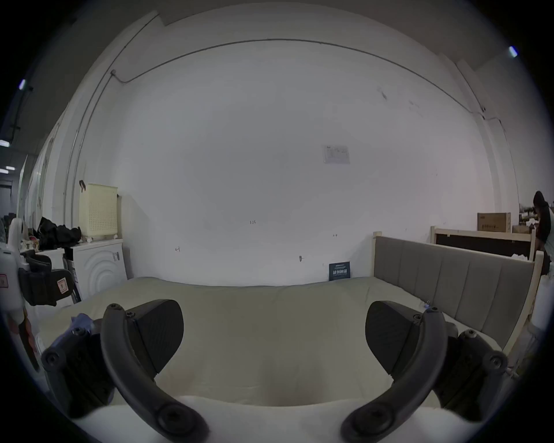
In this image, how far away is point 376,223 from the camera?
1191mm

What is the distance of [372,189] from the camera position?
1.190 meters

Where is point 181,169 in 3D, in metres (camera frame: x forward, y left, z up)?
(1.145, 0.773, 0.426)

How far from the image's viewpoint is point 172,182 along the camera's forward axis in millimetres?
1146

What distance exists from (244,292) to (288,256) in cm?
39.9

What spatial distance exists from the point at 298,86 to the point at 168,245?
179.3cm

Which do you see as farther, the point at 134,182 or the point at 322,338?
the point at 134,182

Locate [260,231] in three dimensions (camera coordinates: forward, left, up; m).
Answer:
(1.166, 0.122, -0.067)

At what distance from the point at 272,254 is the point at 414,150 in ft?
5.772

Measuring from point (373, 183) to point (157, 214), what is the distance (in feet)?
6.005

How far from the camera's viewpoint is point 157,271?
114.6 centimetres

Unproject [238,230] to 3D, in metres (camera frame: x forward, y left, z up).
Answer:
(1.162, 0.279, -0.061)

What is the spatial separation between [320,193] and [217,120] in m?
1.030

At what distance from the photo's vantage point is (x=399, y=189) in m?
1.200

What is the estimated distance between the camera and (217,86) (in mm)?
1126

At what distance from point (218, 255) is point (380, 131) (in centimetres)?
178.6

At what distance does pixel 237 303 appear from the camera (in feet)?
2.758

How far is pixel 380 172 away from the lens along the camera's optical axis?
119.2 cm

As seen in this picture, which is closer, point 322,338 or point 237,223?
point 322,338

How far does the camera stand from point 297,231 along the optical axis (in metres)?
1.174

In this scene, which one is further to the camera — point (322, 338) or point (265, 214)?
point (265, 214)
